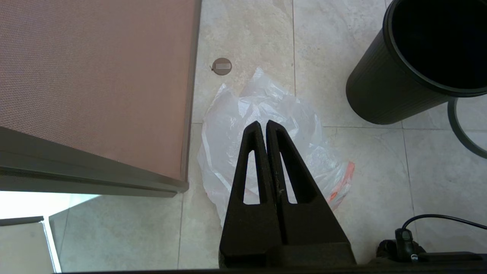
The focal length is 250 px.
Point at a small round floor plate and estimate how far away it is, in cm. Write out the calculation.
Location: (222, 65)
Edge pixels: (214, 62), (230, 70)
Size in pixels = √((230 - 214)² + (70 - 62)²) = 18 px
True size ≈ 5.7 cm
Distance = focal length × true size / size in pixels = 250 × 5.7 / 18 = 79.2 cm
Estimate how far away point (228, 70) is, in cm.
75.8
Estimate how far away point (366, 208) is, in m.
0.656
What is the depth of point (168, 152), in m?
0.518
